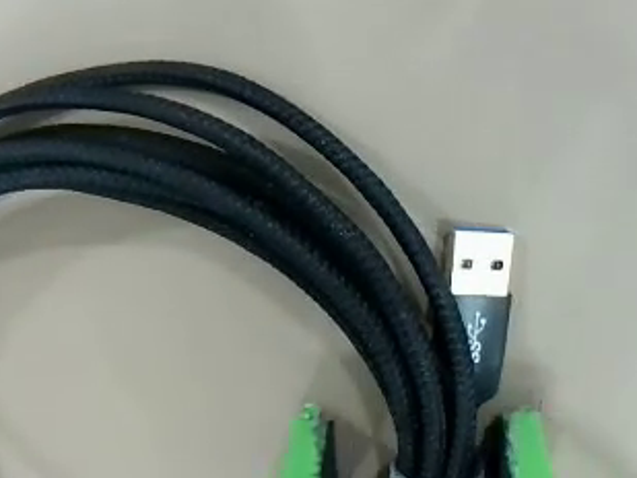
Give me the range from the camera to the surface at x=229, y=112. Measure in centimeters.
About 14.0 centimeters from the camera.
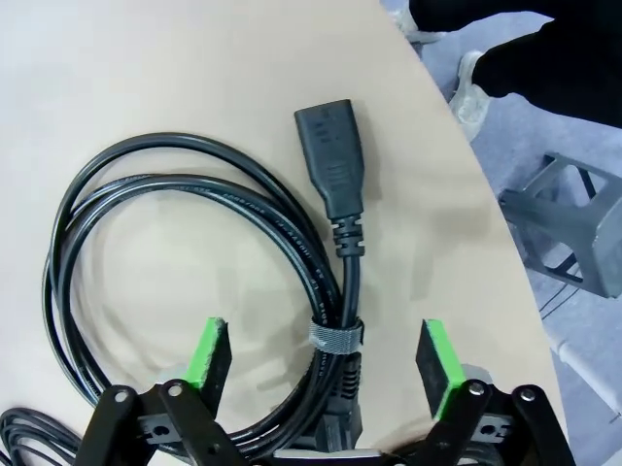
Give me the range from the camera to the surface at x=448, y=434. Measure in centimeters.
About 7.9 centimeters from the camera.
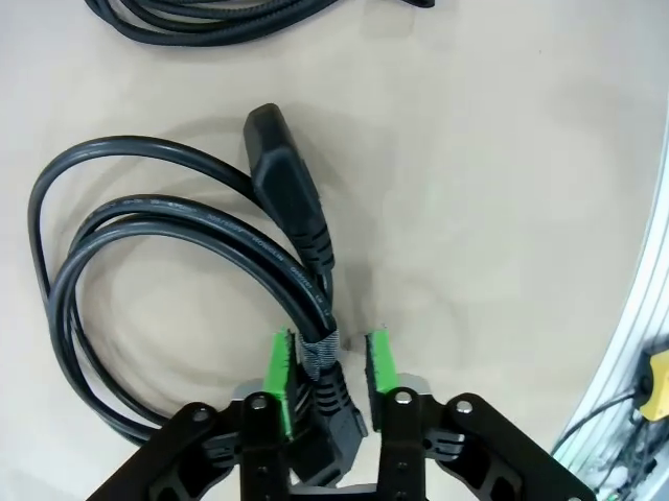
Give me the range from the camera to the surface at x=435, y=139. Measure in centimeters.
About 13.7 centimeters from the camera.
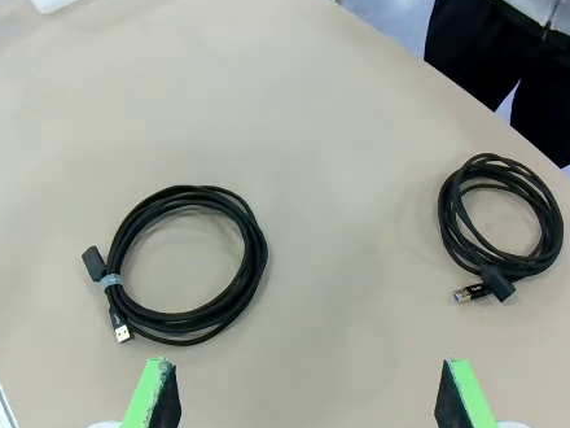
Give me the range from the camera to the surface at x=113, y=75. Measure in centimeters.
About 57.9 centimeters from the camera.
